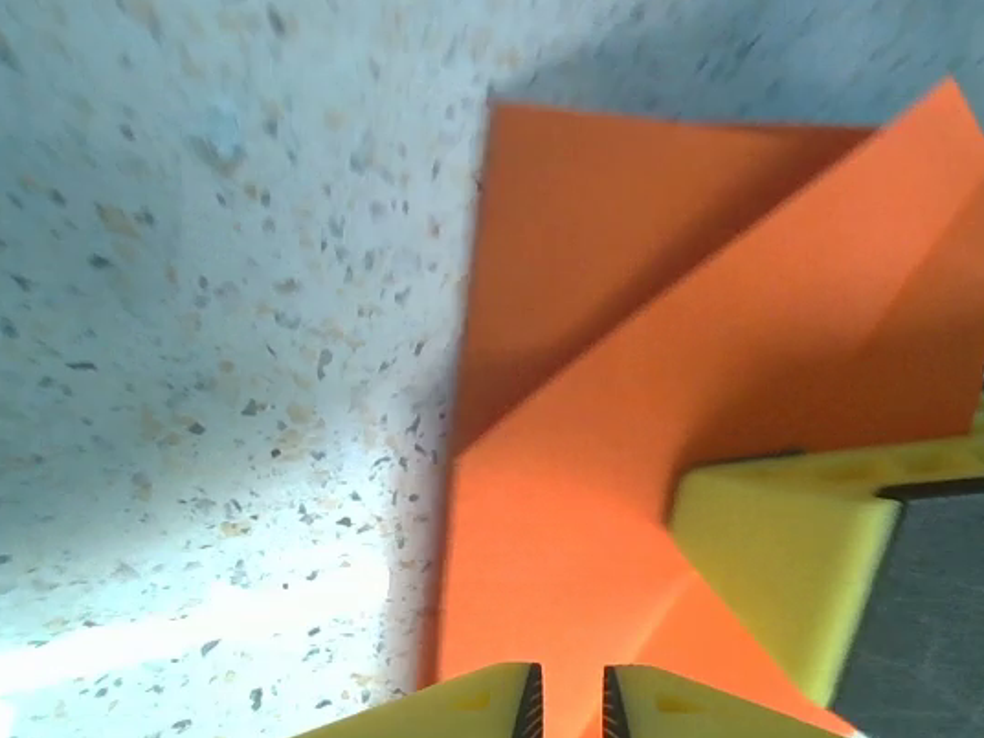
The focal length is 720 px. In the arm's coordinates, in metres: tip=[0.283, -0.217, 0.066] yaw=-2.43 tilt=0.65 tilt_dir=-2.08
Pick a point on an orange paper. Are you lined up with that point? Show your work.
Orange paper: at (696, 292)
Spot straight below the gripper: (405, 548)
Error right in the picture ~ 0.040 m
Error up in the picture ~ 0.048 m
Picture right, in the arm's axes = (cos(yaw), sin(yaw)) = (cos(-2.43), sin(-2.43)) = (-0.757, -0.653)
Picture up, in the arm's axes = (-sin(yaw), cos(yaw)) = (0.653, -0.757)
Move = error right * picture right + error up * picture up = 0.040 * (-0.757, -0.653) + 0.048 * (0.653, -0.757) = (0.001, -0.062) m
Target = tip + move = (0.283, -0.217) + (0.001, -0.062) = (0.284, -0.279) m
Distance to move = sqrt(0.001**2 + (-0.062)**2) = 0.062 m
Lined up (within 0.02 m)? 0.062 >= 0.02, so no
